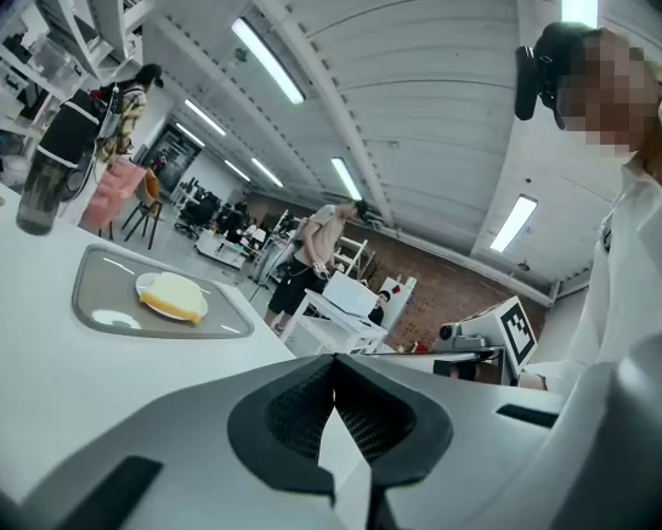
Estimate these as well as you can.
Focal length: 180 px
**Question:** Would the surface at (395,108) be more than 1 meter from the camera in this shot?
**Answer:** Yes.

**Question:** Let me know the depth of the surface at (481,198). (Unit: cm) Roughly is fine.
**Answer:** 204 centimeters.

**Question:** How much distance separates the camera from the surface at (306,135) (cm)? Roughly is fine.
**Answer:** 296 centimeters.

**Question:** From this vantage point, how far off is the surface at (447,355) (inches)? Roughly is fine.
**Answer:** 5 inches.

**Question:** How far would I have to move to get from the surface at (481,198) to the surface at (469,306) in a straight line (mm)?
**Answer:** 2057 millimeters.

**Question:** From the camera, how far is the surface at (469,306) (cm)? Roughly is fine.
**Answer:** 300 centimeters.

